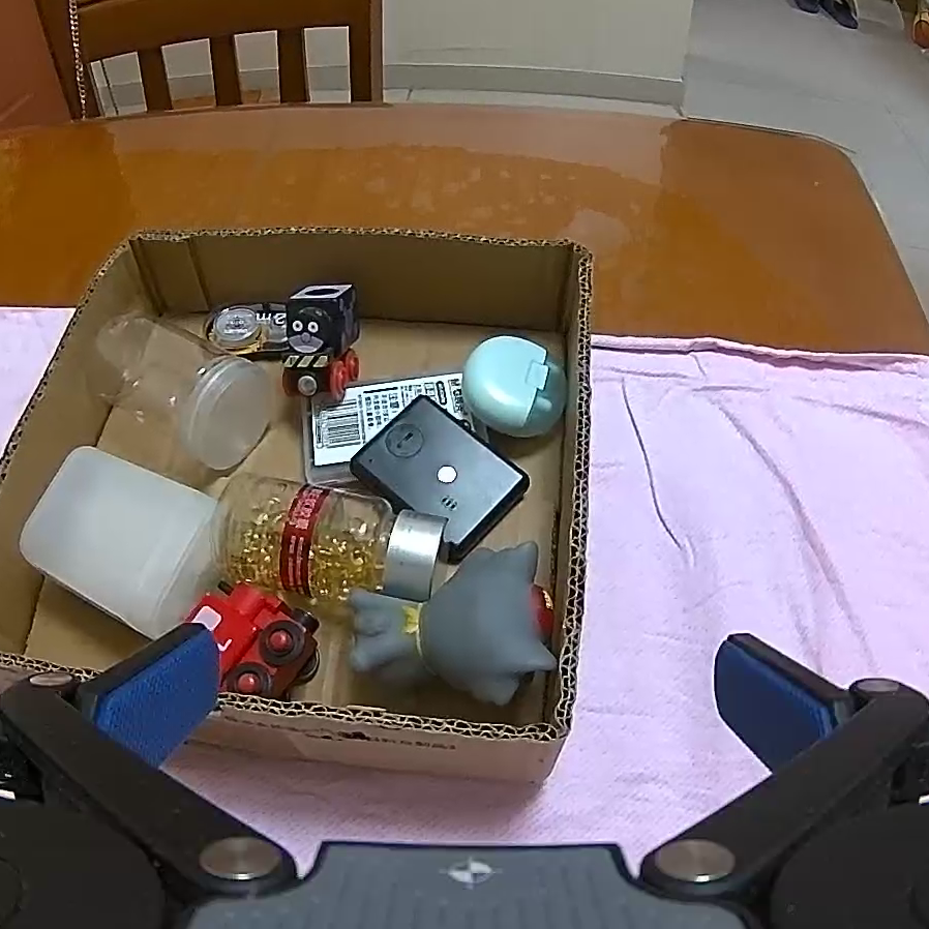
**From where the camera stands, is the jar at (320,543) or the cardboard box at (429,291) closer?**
the jar

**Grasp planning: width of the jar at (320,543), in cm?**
approx. 4.6 centimetres

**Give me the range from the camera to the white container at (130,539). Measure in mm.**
approx. 293 millimetres

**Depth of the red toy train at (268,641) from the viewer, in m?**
approx. 0.288 metres

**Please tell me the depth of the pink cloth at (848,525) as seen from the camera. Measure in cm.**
approx. 35.7 centimetres

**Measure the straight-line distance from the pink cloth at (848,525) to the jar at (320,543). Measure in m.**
approx. 0.258 metres

